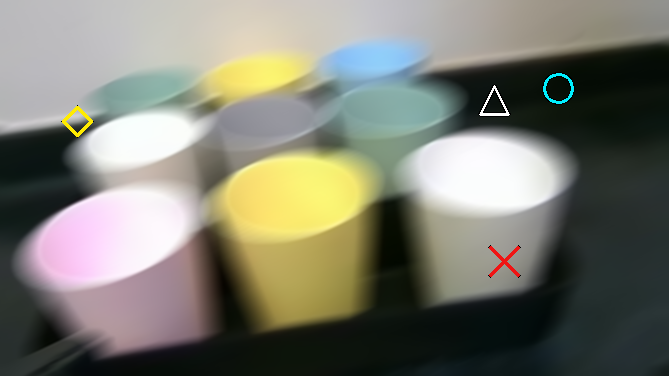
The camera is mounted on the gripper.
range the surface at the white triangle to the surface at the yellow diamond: 15 in
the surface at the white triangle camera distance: 22 in
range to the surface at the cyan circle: 22 in
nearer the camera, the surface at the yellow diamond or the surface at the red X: the surface at the red X
